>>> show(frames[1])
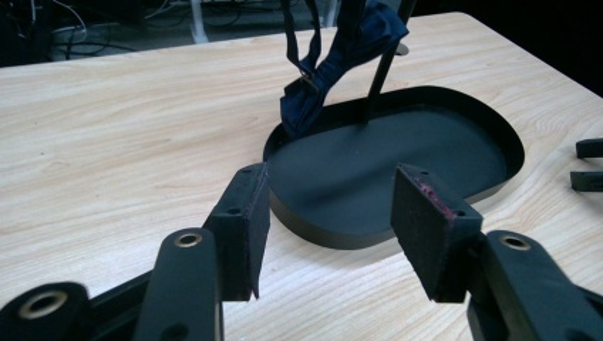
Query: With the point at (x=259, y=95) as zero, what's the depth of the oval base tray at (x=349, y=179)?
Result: -7.0 centimeters
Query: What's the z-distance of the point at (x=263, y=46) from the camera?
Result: 45.8 centimeters
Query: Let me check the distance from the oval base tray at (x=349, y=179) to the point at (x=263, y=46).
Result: 26.4 centimeters
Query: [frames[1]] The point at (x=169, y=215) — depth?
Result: 26.8 centimeters
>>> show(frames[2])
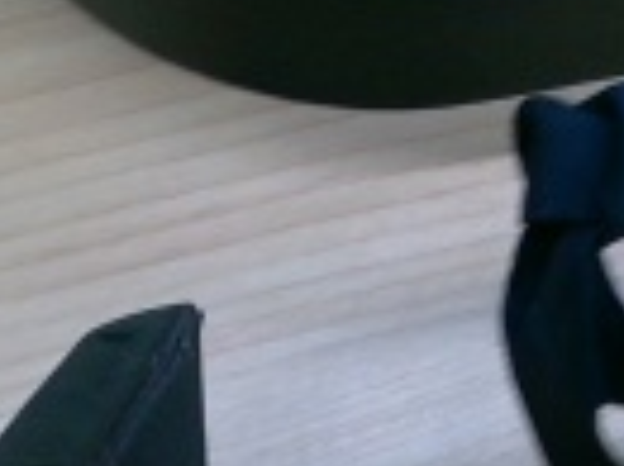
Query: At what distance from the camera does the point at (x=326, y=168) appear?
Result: 18.9 centimeters
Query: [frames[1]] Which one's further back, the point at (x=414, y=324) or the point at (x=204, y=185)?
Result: the point at (x=204, y=185)
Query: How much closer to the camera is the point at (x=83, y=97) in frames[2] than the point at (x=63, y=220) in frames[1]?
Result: 5.9 centimeters
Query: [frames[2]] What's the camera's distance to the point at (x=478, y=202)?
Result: 18.7 centimeters
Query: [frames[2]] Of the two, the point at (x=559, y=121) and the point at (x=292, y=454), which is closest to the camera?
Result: the point at (x=559, y=121)
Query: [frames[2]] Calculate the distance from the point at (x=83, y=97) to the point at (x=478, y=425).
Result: 9.3 centimeters
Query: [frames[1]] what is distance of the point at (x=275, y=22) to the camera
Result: 183.5 centimeters
